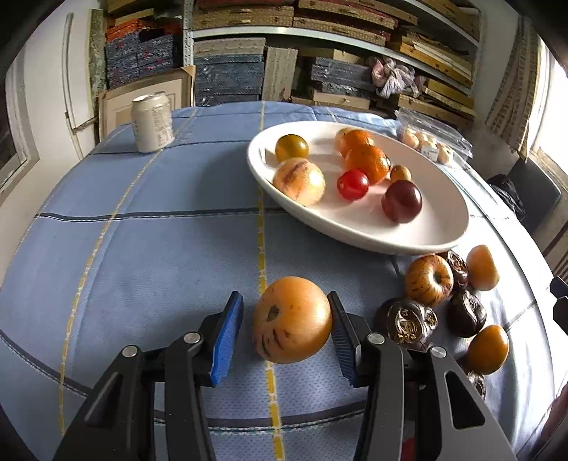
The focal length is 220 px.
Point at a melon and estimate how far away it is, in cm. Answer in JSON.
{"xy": [292, 321], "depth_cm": 9.3}
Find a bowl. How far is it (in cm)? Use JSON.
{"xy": [444, 227], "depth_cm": 18.3}
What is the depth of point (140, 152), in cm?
26.6
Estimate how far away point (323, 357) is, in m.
0.114
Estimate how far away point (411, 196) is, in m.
0.164
